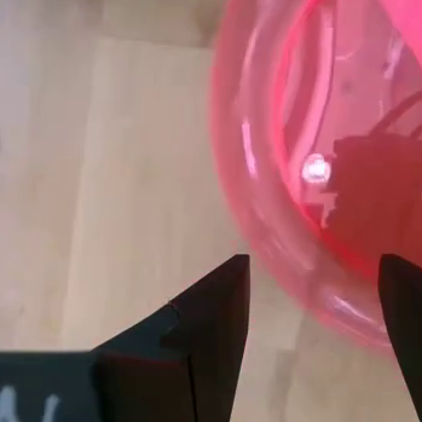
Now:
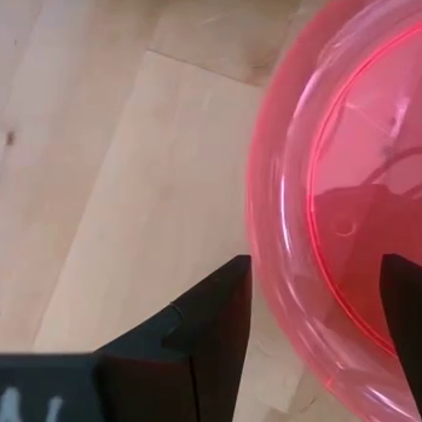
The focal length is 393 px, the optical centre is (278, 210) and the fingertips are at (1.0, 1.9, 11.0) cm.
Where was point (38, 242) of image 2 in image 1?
[42, 241]
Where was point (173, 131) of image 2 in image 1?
[140, 111]
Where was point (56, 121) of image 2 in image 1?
[32, 123]
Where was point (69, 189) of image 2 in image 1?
[58, 186]
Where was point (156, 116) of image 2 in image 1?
[120, 102]
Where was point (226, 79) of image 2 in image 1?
[179, 48]
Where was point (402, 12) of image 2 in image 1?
out of view
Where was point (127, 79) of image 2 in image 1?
[86, 68]
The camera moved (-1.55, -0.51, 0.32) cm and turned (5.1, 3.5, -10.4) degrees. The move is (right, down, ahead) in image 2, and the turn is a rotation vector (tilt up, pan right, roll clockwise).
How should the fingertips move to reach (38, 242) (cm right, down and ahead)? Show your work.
Same point in image 1: (42, 241)
Lens distortion: small
Corrected for the turn = (42, 241) rotated by (-5.1, -3.5, 10.4) degrees = (1, 231)
Parallax in x = 1 - 38 = -37 px
Pixels from centre = 1 - 278 = -277 px
Depth = (focal length * move right - pixels from centre * move ahead) / parallax = (393 * (-1.55) - (-277) * 0.32) / (-37) = (-609.15 - (-88.64)) / (-37) = -520.51 / (-37) = 14.1 cm
Right of the camera = (x - centre x) * depth / focal length = (38 - 278) * 14.1 / 393 = -8.6 cm
Down from the camera = (y - centre y) * depth / focal length = (242 - 210) * 14.1 / 393 = 1.1 cm
From the fingertips = (right, down, depth) - fingertips = (-8.6, 1.1, 14.1) - (1.0, 1.9, 11.0) = (-9.6, -0.8, 3.1) cm
Between the fingers? no
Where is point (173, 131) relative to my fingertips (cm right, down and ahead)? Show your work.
Same point in image 1: (140, 111)
Lens distortion: small
Corrected for the turn = (140, 111) rotated by (-5.1, -3.5, 10.4) degrees = (133, 120)
Parallax in x = 133 - 173 = -40 px
Pixels from centre = 133 - 278 = -145 px
Depth = (focal length * move right - pixels from centre * move ahead) / parallax = (393 * (-1.55) - (-145) * 0.32) / (-40) = (-609.15 - (-46.4)) / (-40) = -562.75 / (-40) = 14.1 cm
Right of the camera = (x - centre x) * depth / focal length = (173 - 278) * 14.1 / 393 = -3.8 cm
Down from the camera = (y - centre y) * depth / focal length = (131 - 210) * 14.1 / 393 = -2.8 cm
From the fingertips = (right, down, depth) - fingertips = (-3.8, -2.8, 14.1) - (1.0, 1.9, 11.0) = (-4.8, -4.7, 3.1) cm
Between the fingers? no
